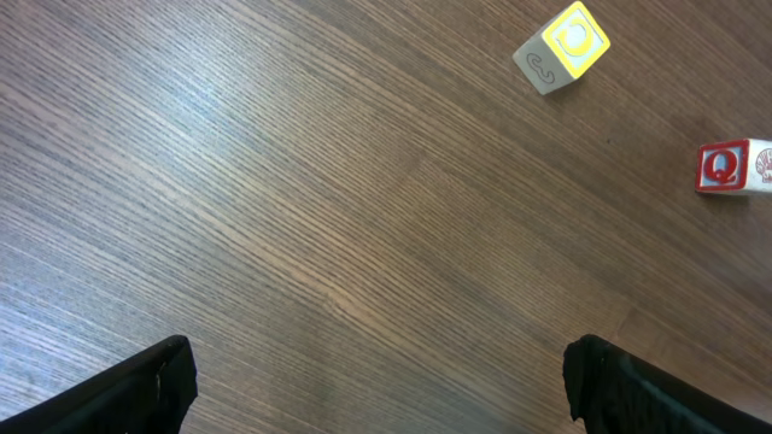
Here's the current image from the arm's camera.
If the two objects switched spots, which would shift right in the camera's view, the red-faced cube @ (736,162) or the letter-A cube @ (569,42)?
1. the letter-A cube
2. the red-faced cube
1
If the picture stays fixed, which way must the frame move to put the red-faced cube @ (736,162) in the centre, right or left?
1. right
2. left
1
